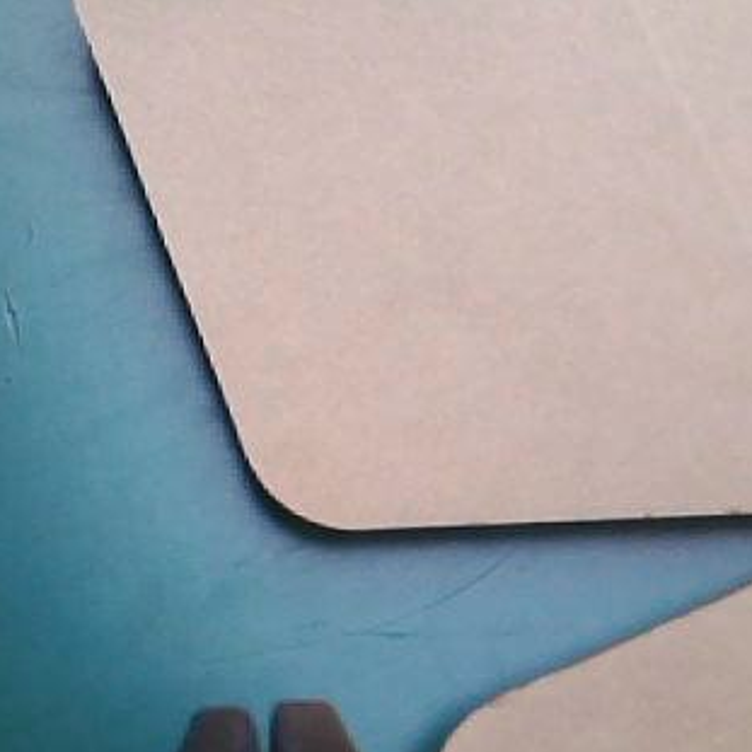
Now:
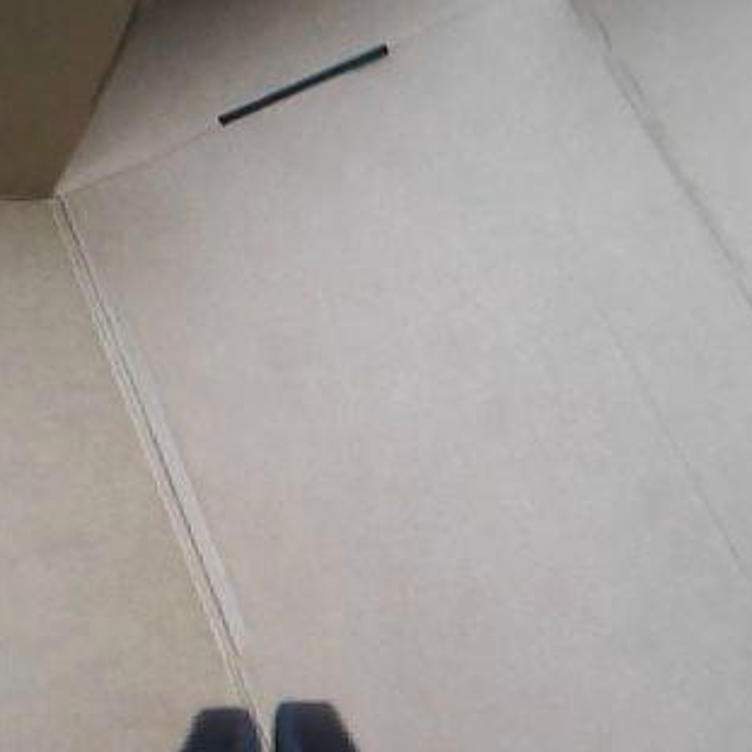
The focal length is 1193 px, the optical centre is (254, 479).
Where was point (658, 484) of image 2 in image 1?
out of view
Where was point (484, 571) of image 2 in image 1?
out of view
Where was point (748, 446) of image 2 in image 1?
out of view
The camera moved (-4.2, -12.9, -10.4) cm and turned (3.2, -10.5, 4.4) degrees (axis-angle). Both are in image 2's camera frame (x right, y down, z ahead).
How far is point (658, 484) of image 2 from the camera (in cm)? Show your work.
Same point in image 1: out of view, so can't triangulate
Depth ≈ 34.5 cm
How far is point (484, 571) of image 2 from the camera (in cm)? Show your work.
Same point in image 1: out of view, so can't triangulate
Depth ≈ 34.8 cm
